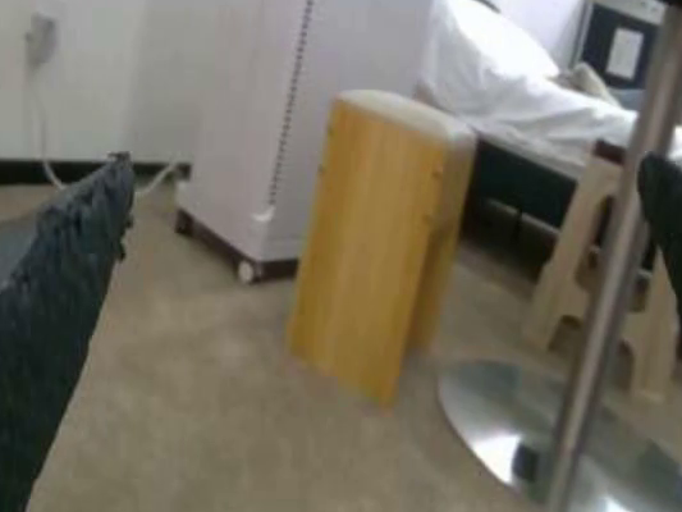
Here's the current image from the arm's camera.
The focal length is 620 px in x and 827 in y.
farther from camera: point (243, 288) or point (347, 364)?
point (243, 288)

Which is farther away in this picture, point (607, 126) or point (344, 223)?
point (607, 126)

Could you work out the distance between point (344, 223) and point (243, 288)? (Unit: feet) Leave out the unit.
1.3

Any idea how far point (595, 394) is from point (607, 126)? (Unit: feet) Leave out the unit.
3.8

Point (22, 56) is how far from the camera? (Unit: feet) Leave out the unit.
4.9

Quick check: how far is point (22, 56) from point (575, 300)? (Unit: feet) Leave out the unit.
5.0

Is point (595, 394) nearer the camera than point (575, 300), or is it the reverse?
point (595, 394)

